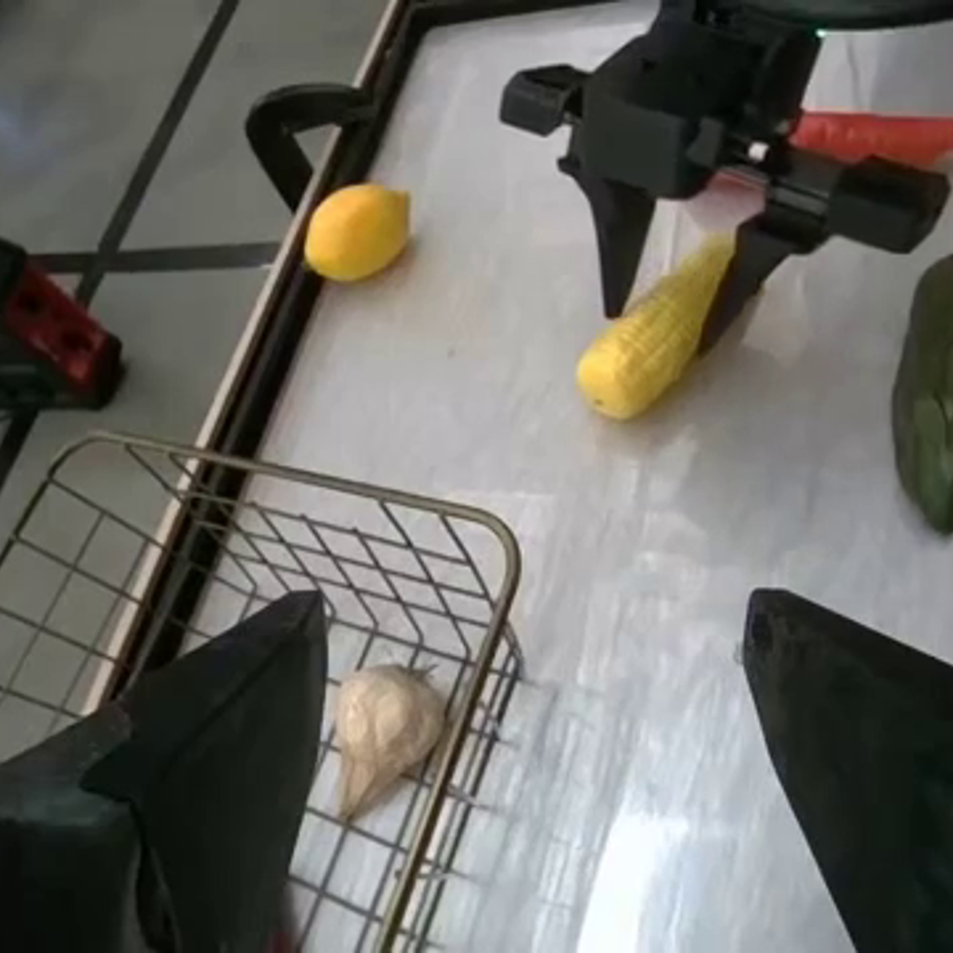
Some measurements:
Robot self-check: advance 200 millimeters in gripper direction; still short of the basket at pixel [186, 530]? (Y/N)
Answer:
Y
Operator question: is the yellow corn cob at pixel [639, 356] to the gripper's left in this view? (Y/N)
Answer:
N
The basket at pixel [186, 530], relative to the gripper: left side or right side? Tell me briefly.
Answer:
Left, I think.
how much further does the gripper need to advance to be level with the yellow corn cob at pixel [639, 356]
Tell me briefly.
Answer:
Approximately 301 millimeters.
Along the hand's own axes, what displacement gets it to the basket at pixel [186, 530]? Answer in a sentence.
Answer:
The gripper should go 165 millimeters to the left, 136 millimeters down and 352 millimeters forward.
